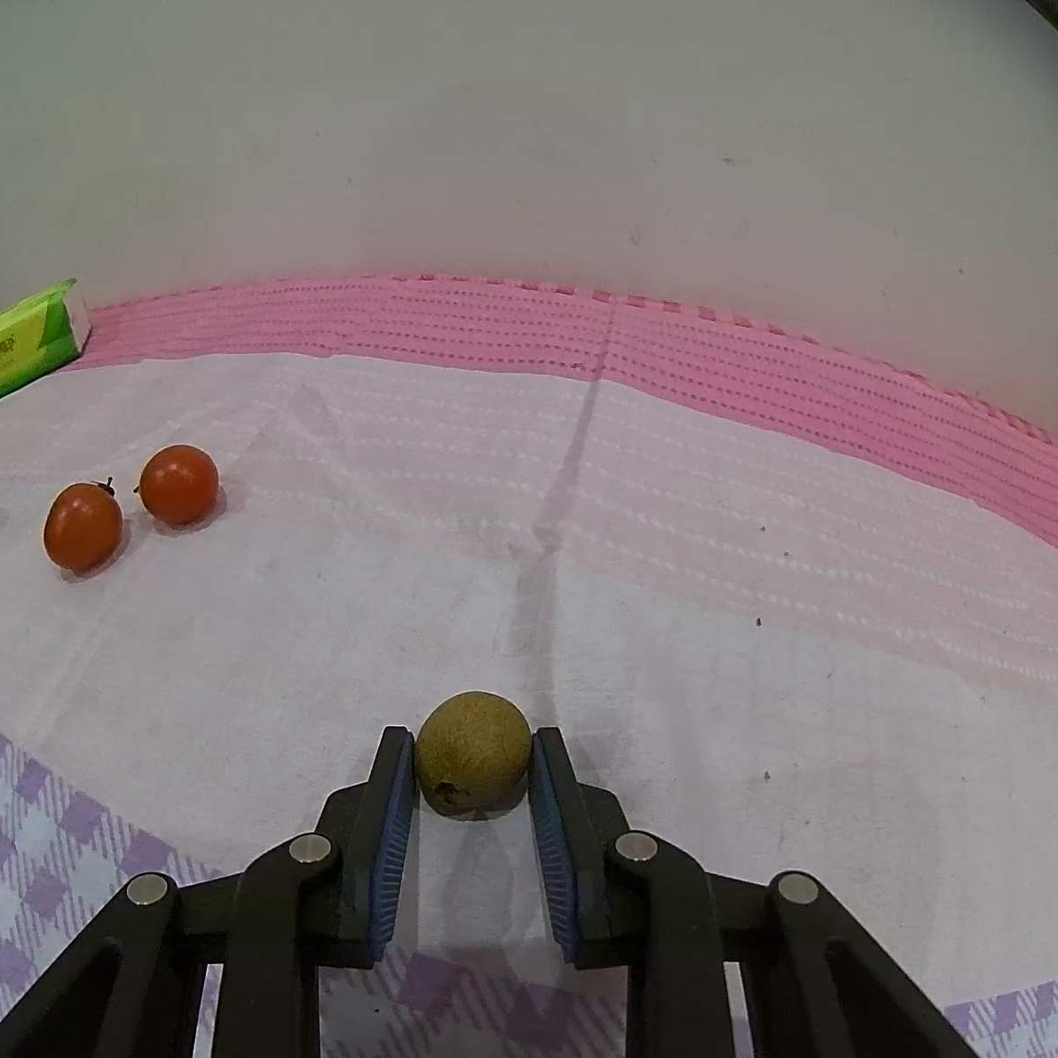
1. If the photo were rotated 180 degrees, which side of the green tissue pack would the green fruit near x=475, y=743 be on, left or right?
Left
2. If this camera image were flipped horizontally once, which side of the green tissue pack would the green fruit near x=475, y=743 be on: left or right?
Left
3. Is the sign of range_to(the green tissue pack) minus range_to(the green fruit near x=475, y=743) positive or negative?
Positive
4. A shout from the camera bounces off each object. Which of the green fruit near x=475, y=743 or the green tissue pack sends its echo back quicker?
The green fruit
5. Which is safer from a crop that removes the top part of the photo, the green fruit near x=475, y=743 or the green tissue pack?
The green fruit
